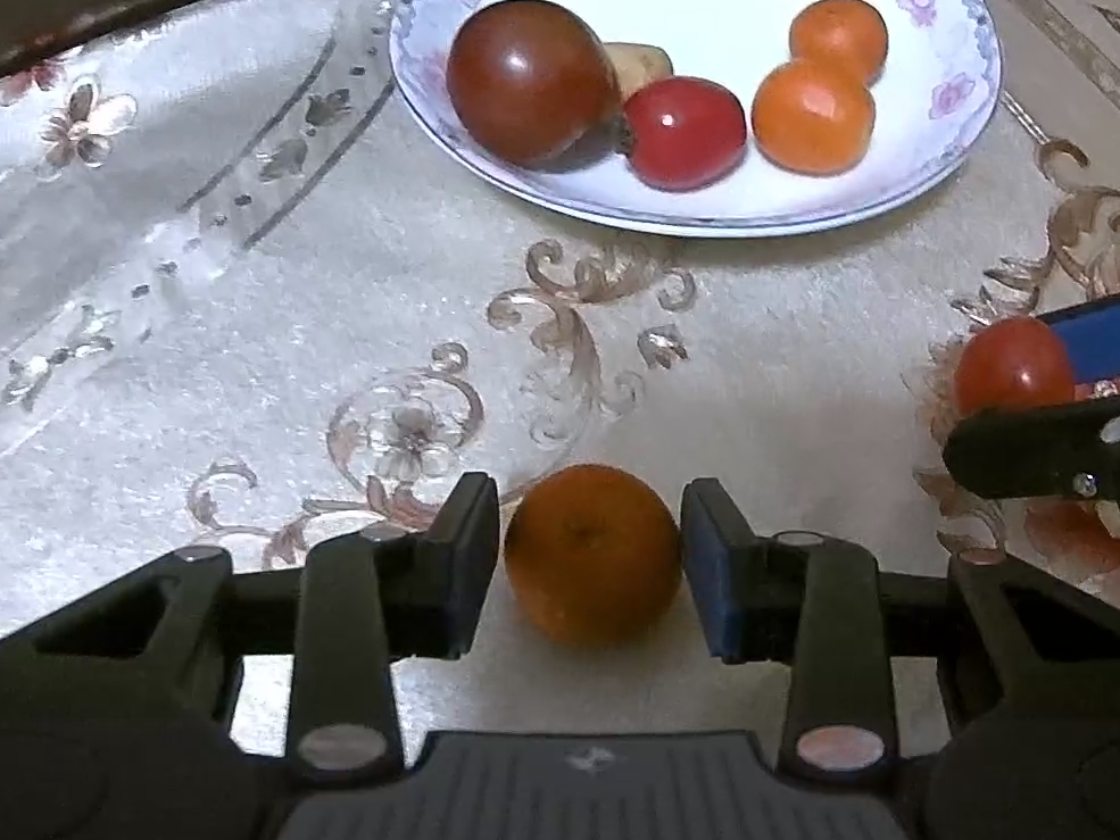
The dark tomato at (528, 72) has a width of 3.9 cm.
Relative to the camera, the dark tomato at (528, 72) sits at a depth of 19.8 cm.
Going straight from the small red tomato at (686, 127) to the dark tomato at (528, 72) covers 4.2 cm.
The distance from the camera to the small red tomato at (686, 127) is 21.0 cm.
